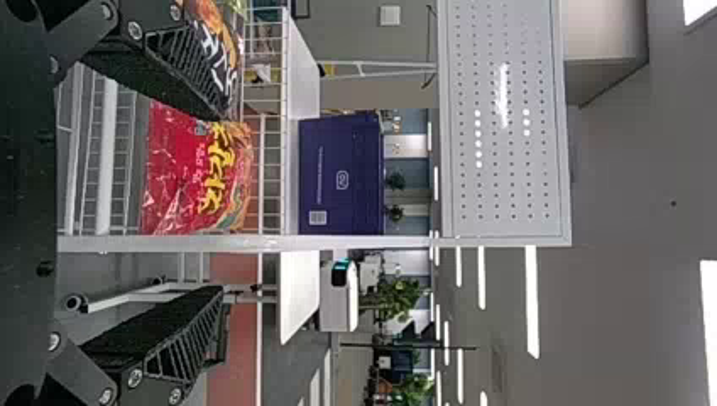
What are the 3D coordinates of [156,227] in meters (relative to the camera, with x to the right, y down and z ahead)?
(-0.227, 0.029, 0.399)

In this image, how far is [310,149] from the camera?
1.873 ft

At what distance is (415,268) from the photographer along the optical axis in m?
8.82

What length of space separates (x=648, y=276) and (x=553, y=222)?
7.243 ft

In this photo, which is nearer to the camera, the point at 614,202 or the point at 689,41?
the point at 689,41

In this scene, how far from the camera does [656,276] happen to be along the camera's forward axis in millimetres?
2111

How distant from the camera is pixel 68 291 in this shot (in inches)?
51.28

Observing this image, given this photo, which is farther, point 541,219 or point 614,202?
point 614,202

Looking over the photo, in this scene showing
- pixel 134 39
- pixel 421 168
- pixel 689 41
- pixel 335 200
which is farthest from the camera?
pixel 421 168

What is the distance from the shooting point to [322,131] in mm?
578

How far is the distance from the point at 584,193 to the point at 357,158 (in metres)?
2.94

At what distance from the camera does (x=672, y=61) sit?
1.98m

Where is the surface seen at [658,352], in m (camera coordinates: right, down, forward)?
(1.701, 0.874, 2.102)

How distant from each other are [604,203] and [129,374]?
121.79 inches

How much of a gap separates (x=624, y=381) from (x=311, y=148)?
9.480 feet

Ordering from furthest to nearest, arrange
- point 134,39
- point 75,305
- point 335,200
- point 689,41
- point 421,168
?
point 421,168 > point 689,41 > point 75,305 > point 335,200 > point 134,39

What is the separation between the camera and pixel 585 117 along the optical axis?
2850 millimetres

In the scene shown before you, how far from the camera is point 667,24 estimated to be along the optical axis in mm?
2018

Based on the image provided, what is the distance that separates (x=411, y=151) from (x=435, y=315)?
4023mm

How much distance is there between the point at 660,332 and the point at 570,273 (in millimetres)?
1083

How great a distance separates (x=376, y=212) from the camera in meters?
0.52

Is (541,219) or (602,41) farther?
(602,41)

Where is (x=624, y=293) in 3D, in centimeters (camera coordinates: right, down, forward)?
(173.0, 61.1, 241.3)
